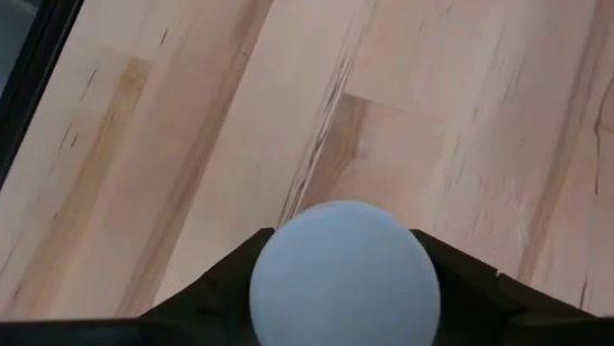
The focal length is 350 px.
(1) Which is the more distant of point column 279, row 7 and the bottle seen at column 345, row 288?
Solution: That's point column 279, row 7.
(2) Find the depth of point column 243, row 40.
Solution: Approximately 15.8 cm.
(3) Quick one: depth of point column 12, row 314?
Solution: Looks like 15.7 cm.
(4) Point column 137, row 39 is how far from the camera?
Solution: That's 16.8 cm.
(5) Range to point column 423, row 199?
Solution: Point column 423, row 199 sits about 13.4 cm away.
(6) Judging by depth only, is point column 613, row 165 nearer to the viewer than point column 385, row 254? Return a boolean.
Solution: False
